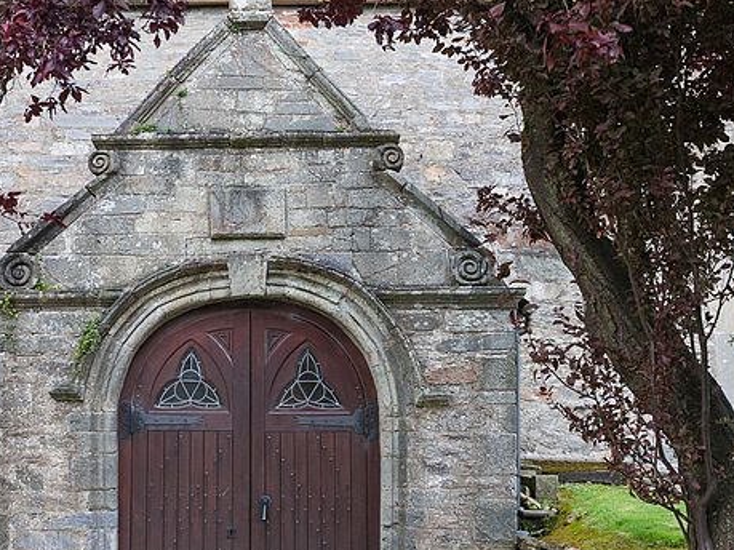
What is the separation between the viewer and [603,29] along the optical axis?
4.51m

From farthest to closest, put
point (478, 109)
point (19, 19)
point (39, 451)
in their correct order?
1. point (478, 109)
2. point (39, 451)
3. point (19, 19)

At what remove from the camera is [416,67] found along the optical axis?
44.8 ft

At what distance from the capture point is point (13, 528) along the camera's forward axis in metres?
8.92

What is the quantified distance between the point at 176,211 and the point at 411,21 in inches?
126

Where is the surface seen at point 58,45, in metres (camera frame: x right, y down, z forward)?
(-1.29, -0.96, 5.05)

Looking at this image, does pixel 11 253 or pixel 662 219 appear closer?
pixel 662 219

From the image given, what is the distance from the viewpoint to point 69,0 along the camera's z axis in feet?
17.2

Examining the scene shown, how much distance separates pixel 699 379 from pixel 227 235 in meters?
4.69

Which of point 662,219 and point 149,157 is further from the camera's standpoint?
point 149,157

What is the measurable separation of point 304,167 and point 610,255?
4270mm

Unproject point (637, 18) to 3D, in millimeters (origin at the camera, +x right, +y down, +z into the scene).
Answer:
(1153, -1101, 5364)

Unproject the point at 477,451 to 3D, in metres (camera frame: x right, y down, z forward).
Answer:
(0.82, 1.32, 9.23)

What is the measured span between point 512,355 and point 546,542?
150 cm

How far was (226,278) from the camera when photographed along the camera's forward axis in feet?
30.5

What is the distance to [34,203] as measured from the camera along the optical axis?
513 inches

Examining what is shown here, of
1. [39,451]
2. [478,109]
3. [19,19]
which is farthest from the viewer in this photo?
[478,109]

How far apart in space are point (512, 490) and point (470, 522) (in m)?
0.39

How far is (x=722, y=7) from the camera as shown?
560 cm

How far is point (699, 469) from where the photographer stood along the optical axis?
5357mm

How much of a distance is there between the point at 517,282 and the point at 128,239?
460cm

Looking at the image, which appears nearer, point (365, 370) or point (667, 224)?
point (667, 224)

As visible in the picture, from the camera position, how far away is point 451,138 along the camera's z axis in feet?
44.2
